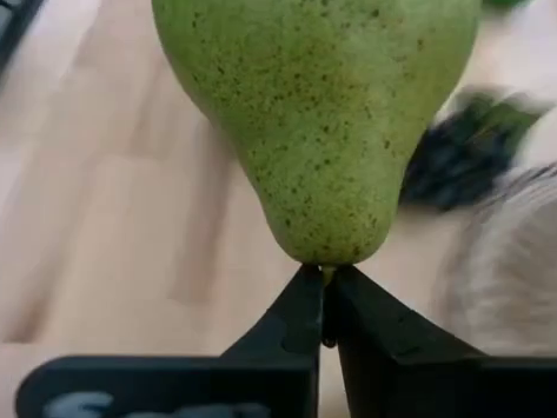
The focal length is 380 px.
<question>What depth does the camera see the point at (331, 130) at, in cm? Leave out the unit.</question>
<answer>7.9</answer>
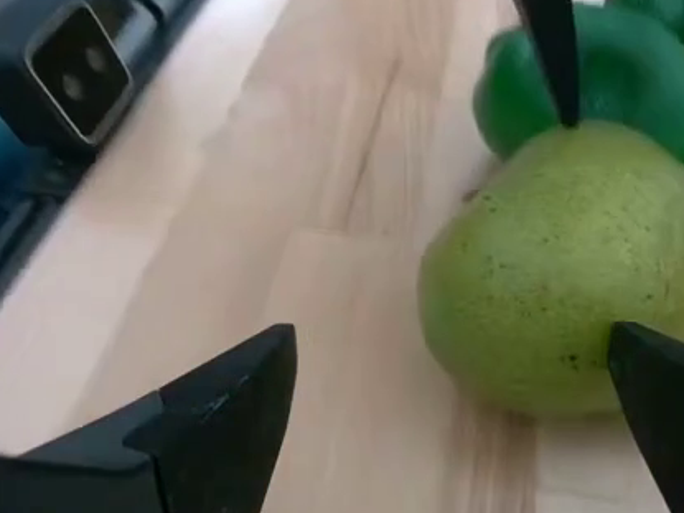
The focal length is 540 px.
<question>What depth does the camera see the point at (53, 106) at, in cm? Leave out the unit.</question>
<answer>20.7</answer>
